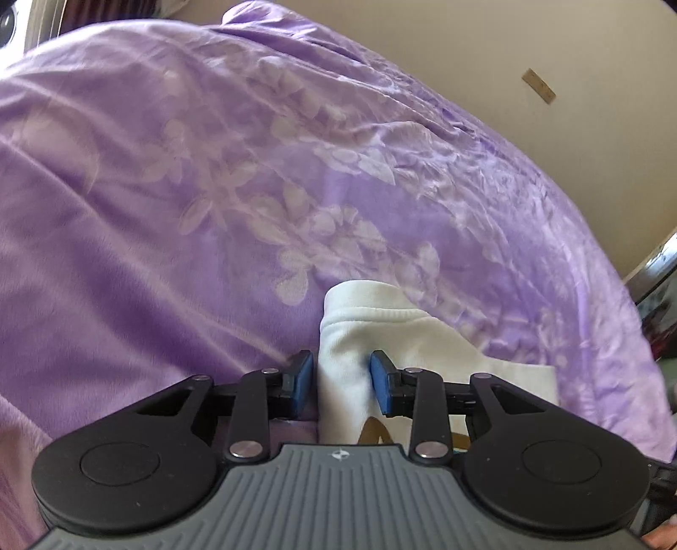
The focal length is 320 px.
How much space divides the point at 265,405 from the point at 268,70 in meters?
0.310

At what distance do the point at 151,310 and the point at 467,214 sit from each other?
336 mm

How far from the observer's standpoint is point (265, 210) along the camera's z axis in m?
0.189

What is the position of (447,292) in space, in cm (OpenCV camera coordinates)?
(8.8, 0.8, 24.3)

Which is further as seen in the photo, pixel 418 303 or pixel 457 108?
pixel 457 108

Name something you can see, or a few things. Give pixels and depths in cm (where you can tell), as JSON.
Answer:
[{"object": "beige wall", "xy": [529, 42]}, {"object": "small tan plate", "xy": [538, 86], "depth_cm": 127.9}, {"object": "white garment", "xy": [381, 334], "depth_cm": 14.7}, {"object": "purple bedspread", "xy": [220, 203], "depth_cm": 17.0}]

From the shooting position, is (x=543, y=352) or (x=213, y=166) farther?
(x=543, y=352)

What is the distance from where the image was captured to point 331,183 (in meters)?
0.243

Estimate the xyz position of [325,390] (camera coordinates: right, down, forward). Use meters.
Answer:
(-0.006, 0.046, 0.128)

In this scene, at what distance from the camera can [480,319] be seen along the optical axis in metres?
0.251

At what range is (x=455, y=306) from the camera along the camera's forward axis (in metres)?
0.239

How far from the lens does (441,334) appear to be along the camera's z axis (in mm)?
165

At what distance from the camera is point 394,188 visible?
0.916 feet

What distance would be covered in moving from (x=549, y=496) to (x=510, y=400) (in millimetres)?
44

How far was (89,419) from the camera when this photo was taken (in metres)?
0.068

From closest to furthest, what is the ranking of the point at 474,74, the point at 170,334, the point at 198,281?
1. the point at 170,334
2. the point at 198,281
3. the point at 474,74

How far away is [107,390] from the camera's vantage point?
79 mm

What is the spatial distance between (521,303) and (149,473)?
0.362 metres
